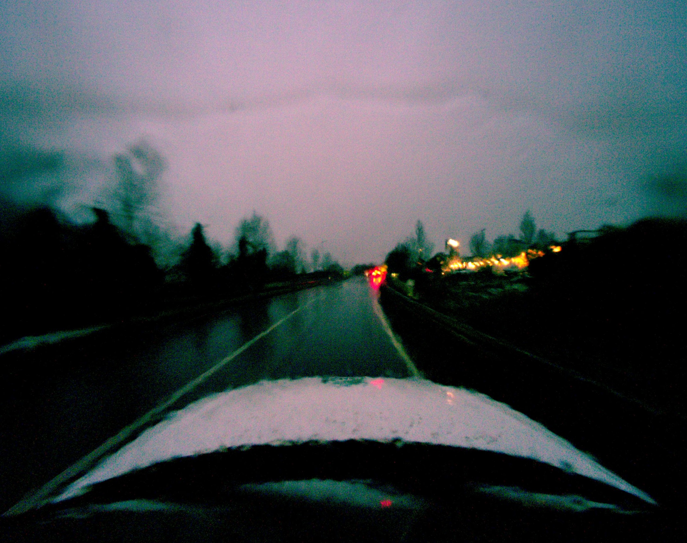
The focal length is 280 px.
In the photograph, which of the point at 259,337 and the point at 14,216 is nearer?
the point at 259,337

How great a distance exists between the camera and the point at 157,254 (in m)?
12.2

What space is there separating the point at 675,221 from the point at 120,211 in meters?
18.9

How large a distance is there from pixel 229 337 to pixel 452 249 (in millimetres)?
62096

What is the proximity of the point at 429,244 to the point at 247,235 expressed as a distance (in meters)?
17.2

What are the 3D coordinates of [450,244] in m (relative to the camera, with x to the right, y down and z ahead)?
(23.86, -5.98, 62.24)

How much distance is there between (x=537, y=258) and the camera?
111 feet

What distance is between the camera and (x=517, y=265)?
4339 cm

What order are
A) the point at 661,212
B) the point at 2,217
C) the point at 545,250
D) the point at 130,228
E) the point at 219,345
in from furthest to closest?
the point at 545,250 > the point at 2,217 > the point at 130,228 > the point at 661,212 > the point at 219,345

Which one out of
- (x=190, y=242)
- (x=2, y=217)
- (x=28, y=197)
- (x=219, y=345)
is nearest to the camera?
(x=219, y=345)

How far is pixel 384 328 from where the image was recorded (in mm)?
7819

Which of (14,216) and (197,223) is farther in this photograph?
(197,223)

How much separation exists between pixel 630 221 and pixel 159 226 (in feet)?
62.3

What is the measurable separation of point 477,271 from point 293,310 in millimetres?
51416

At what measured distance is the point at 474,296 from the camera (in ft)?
62.6

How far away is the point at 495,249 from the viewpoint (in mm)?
46256

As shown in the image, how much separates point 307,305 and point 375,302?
3454 millimetres

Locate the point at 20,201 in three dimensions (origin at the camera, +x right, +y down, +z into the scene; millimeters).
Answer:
(-26385, -5619, 22096)

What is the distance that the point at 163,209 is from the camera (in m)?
12.3

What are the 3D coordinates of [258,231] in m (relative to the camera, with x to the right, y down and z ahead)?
(-8.26, -3.78, 26.54)

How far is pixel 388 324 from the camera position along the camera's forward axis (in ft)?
26.1

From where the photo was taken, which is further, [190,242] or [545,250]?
[190,242]

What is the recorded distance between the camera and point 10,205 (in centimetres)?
2139
